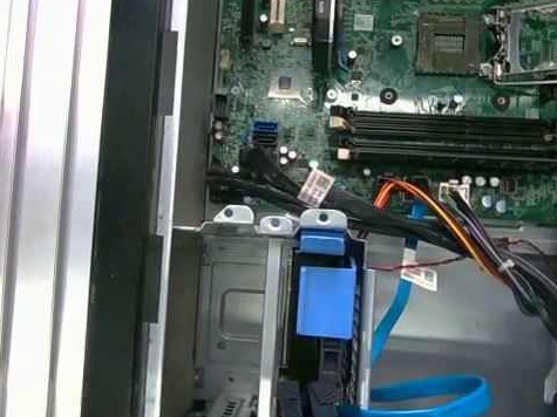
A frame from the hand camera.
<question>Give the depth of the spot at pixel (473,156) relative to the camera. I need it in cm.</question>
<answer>28.1</answer>
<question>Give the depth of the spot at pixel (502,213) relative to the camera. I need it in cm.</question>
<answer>30.9</answer>
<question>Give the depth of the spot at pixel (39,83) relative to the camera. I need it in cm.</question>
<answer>35.8</answer>
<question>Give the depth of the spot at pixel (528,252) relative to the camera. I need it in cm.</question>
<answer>31.3</answer>
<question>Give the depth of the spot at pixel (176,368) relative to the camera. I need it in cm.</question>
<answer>26.7</answer>
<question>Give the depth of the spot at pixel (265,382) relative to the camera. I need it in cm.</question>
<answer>17.6</answer>
